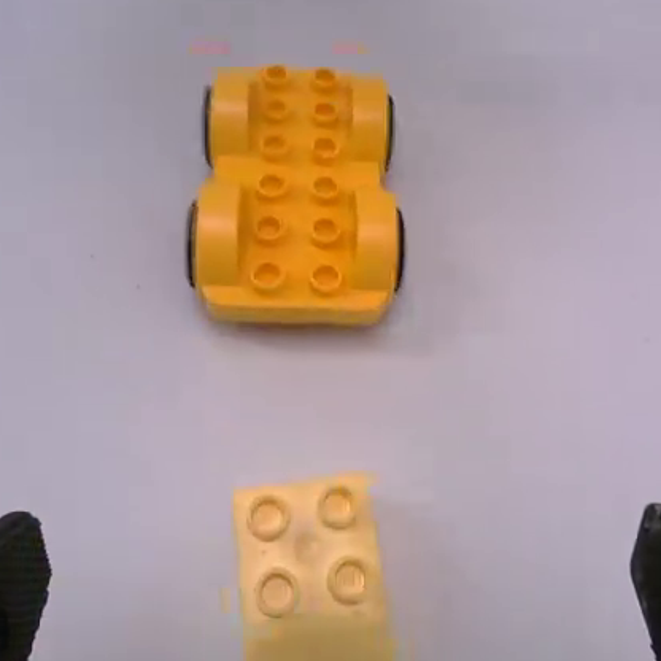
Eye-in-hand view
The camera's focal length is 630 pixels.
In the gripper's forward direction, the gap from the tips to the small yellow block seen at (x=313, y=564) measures 29 mm.
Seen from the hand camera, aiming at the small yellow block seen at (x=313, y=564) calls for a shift down.
